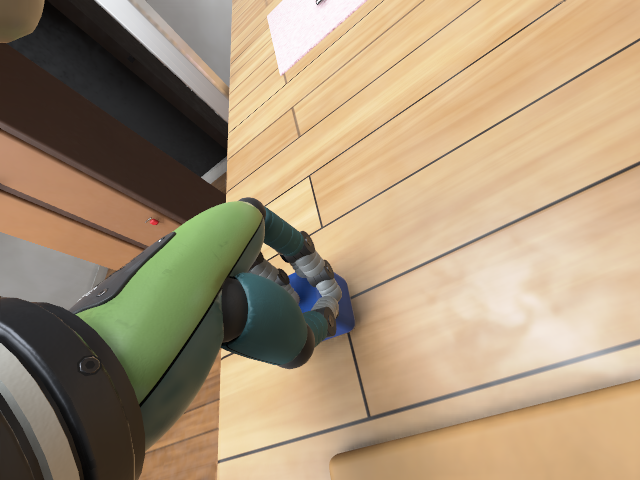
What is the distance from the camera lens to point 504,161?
0.745ft

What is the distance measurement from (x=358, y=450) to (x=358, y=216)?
19.1cm

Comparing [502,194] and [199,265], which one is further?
[502,194]

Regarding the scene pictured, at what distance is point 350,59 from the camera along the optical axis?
43.6cm

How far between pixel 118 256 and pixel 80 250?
0.168 m

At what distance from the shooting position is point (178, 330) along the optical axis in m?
0.074

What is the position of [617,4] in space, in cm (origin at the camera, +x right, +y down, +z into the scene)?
(24.1, -19.1, 23.1)

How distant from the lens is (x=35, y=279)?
8.988 ft

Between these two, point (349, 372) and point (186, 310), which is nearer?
point (186, 310)

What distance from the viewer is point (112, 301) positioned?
0.075 metres

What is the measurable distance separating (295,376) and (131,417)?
0.677 feet

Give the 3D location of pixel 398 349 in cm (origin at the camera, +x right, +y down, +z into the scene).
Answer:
(5.8, 8.1, 21.0)

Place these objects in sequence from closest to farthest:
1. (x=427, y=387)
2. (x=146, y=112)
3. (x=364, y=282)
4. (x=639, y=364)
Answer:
1. (x=639, y=364)
2. (x=427, y=387)
3. (x=364, y=282)
4. (x=146, y=112)

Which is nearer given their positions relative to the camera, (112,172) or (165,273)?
(165,273)

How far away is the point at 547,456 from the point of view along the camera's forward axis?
136mm

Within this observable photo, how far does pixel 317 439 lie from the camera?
0.214 m

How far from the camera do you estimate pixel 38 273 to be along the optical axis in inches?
109.50

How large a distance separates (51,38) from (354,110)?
8.143 feet

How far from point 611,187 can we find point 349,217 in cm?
19.2

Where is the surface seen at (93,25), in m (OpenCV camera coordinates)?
(-1.223, -1.158, 1.541)

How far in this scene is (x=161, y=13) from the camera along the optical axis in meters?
1.727

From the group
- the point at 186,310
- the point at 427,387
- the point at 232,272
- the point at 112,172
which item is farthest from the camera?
the point at 112,172

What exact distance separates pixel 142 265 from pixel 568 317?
21.5 centimetres
